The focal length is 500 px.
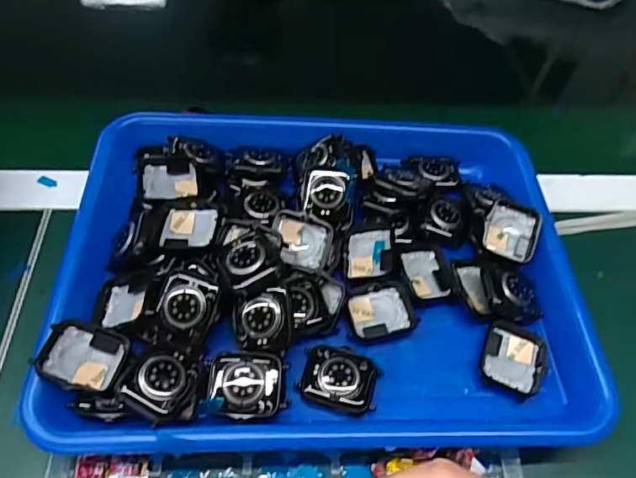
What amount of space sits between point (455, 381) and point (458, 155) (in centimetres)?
19.3

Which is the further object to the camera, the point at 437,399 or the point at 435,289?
the point at 435,289

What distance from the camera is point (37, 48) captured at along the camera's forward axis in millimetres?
1408

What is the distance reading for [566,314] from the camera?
0.323 m

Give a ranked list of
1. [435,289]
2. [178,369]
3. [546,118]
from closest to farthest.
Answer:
[178,369], [435,289], [546,118]

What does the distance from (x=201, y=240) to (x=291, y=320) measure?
0.079 metres

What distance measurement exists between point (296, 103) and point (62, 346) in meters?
0.961

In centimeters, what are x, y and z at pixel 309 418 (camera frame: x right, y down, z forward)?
(-0.5, 10.3, 29.0)

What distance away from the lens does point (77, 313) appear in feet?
0.997

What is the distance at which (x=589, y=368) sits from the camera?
0.300m

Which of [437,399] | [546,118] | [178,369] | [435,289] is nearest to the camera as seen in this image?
[178,369]

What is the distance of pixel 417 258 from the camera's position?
0.349 meters

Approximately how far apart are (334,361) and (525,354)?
123mm

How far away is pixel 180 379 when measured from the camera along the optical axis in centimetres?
27.2

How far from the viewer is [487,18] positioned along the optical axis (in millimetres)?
787

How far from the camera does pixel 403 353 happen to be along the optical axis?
1.043 ft

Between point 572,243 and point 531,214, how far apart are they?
0.068 metres

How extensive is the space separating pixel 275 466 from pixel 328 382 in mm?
55

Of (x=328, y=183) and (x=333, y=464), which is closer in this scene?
(x=333, y=464)

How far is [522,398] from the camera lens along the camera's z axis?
0.301 m

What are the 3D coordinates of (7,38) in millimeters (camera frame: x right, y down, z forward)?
(-828, -535, 1342)

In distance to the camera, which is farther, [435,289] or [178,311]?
[435,289]

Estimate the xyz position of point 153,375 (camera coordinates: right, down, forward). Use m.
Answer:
(-0.087, 0.072, 0.267)
